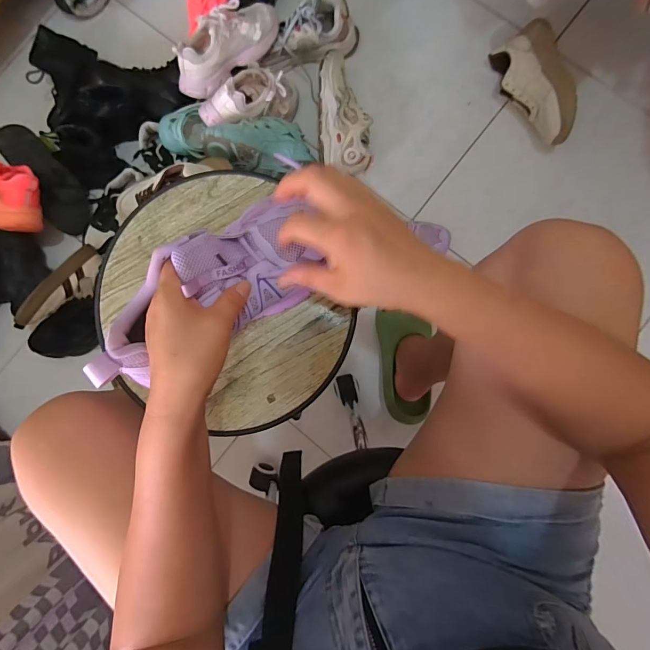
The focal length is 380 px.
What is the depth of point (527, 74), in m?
0.735
